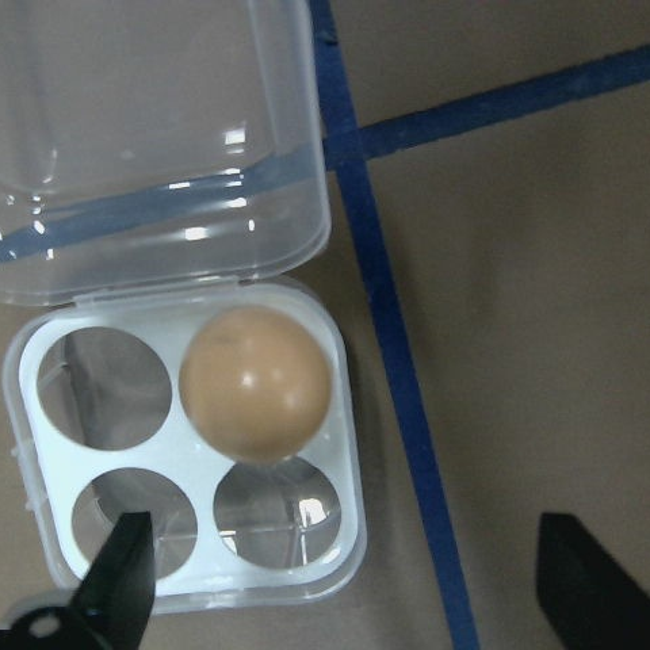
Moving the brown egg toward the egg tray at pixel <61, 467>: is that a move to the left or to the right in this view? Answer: Left.
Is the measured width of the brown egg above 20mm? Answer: Yep.
